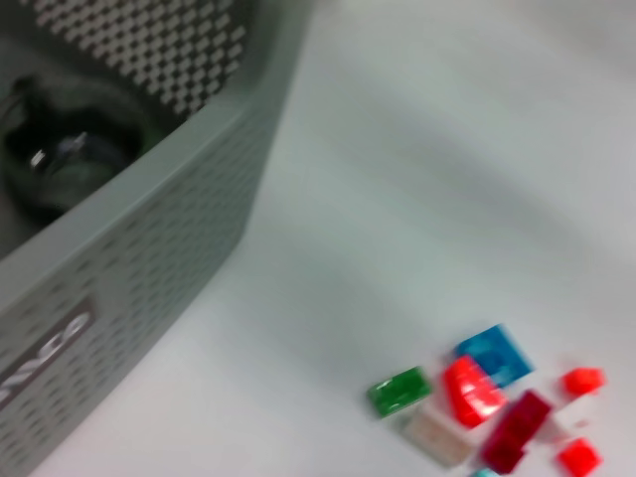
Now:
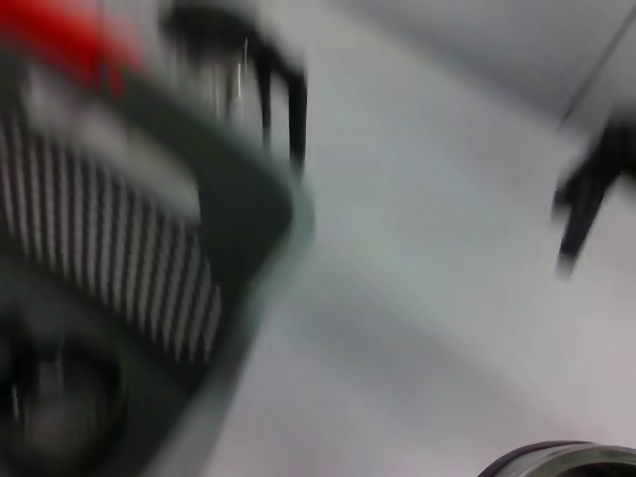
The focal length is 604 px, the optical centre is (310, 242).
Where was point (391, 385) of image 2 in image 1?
[438, 201]
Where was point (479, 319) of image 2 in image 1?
[543, 148]
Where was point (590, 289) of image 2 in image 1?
out of view
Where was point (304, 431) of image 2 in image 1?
[342, 234]
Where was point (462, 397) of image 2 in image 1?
[516, 220]
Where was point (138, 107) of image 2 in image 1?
out of view
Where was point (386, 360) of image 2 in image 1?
[435, 177]
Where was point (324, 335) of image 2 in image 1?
[369, 146]
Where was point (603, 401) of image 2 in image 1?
out of view
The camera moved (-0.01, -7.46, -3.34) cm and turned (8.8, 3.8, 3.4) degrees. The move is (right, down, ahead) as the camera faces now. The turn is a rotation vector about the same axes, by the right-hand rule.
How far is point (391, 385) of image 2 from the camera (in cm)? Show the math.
Match in image 1: (438, 201)
Lens distortion: small
Corrected for the turn = (438, 201) rotated by (-8.8, -3.8, -3.4) degrees = (397, 288)
Disparity in y = 288 − 385 = -97 px
Pixels from centre = 288 − 242 = 46 px
Depth = (focal length × move down − pixels from centre × move ahead) / disparity = (604 × (-7.46) − 46 × (-3.34)) / (-97) = (-4505.84 − (-153.64)) / (-97) = -4352.2 / (-97) = 44.9 cm
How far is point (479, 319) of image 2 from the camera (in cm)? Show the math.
Match in image 1: (543, 148)
Lens distortion: small
Corrected for the turn = (543, 148) rotated by (-8.8, -3.8, -3.4) degrees = (492, 231)
Disparity in y = 231 − 319 = -88 px
Pixels from centre = 231 − 242 = -11 px
Depth = (focal length × move down − pixels from centre × move ahead) / disparity = (604 × (-7.46) − (-11) × (-3.34)) / (-88) = (-4505.84 − 36.74) / (-88) = -4542.58 / (-88) = 51.6 cm
